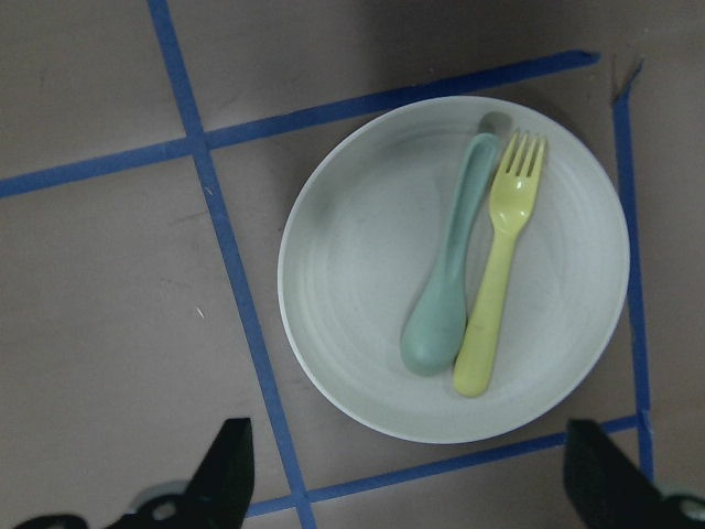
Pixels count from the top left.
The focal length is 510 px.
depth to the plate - 27.2 centimeters
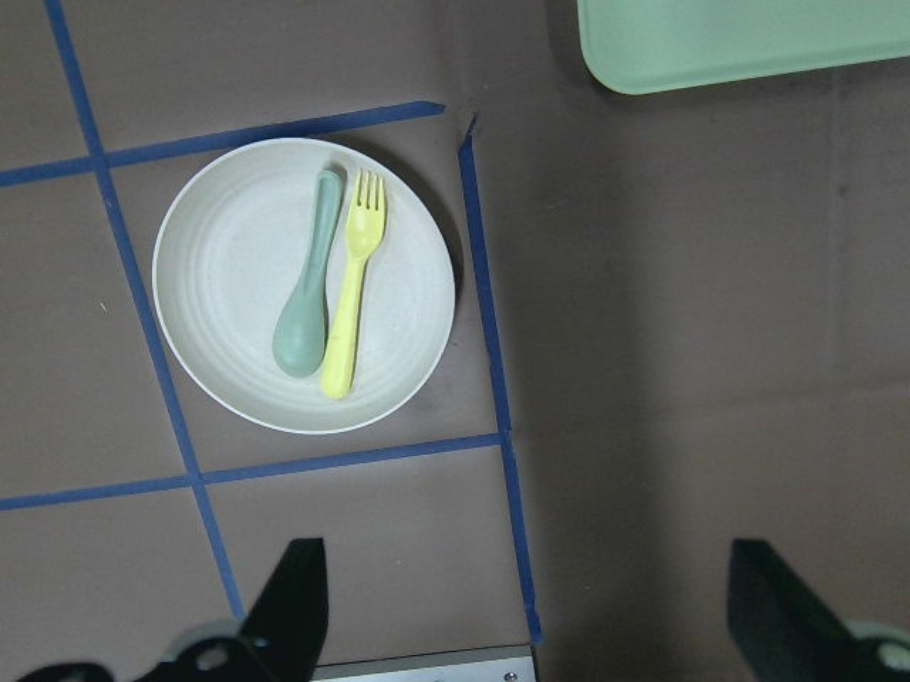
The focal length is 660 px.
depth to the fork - 40.8 centimeters
